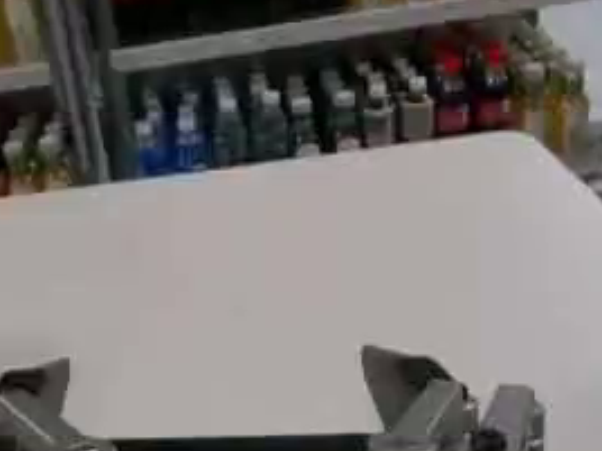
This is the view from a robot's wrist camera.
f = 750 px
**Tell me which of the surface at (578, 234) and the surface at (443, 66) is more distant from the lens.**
The farther one is the surface at (443, 66).

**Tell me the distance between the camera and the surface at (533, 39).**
The depth is 1.55 m.

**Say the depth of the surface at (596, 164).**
Approximately 1.52 m.

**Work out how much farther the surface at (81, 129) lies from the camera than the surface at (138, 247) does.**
Looks like 0.72 m.

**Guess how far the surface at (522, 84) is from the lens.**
About 1.43 m from the camera.

